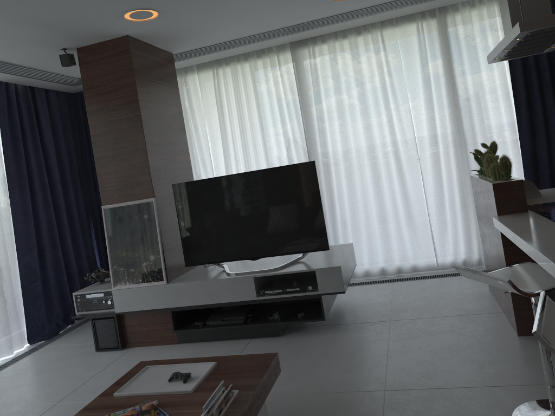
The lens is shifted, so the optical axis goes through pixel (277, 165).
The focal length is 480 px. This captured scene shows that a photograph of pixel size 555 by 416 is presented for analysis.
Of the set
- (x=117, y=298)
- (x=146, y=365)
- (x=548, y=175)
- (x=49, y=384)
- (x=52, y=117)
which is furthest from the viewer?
(x=52, y=117)

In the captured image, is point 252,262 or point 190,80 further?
point 190,80

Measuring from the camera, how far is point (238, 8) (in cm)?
372

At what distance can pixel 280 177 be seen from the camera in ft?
12.4

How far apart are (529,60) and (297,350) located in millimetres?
3345

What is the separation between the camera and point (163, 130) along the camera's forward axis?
13.9 ft

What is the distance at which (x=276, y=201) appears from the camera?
3790 millimetres

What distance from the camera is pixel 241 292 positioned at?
12.0 feet

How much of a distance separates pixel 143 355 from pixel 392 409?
2.15 m

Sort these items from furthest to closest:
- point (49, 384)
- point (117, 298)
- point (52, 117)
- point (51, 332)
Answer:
point (52, 117)
point (51, 332)
point (117, 298)
point (49, 384)

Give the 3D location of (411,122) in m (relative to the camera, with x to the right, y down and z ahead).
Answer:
(1.33, -0.43, 4.78)

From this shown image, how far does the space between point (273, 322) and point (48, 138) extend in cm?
324

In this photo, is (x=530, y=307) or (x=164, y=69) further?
(x=164, y=69)

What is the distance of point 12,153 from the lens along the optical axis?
4.72 meters

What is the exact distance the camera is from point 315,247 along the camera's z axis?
3.72 metres

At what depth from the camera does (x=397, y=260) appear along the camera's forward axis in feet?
16.0

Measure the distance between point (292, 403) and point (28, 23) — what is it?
9.83ft

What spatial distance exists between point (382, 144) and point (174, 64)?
7.27 ft

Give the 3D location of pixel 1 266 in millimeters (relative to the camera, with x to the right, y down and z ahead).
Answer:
(-2546, 938, 4422)

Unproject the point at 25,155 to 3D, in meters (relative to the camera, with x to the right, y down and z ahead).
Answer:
(-2.57, -0.10, 4.88)

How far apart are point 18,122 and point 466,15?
4.52 meters

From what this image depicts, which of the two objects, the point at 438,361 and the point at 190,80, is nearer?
the point at 438,361

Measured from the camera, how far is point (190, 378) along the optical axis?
2.30 meters
